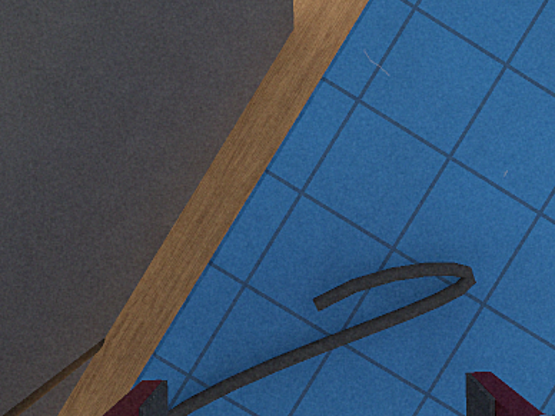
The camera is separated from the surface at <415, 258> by eight inches.
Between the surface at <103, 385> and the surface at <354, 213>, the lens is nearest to the surface at <354, 213>.
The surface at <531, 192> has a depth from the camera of eight inches.
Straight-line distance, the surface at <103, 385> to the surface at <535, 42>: thirty-six inches.
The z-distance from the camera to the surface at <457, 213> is eight inches.
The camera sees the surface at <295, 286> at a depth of nine inches.
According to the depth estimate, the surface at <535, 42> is eight inches from the camera.
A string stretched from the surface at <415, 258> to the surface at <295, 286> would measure two inches.
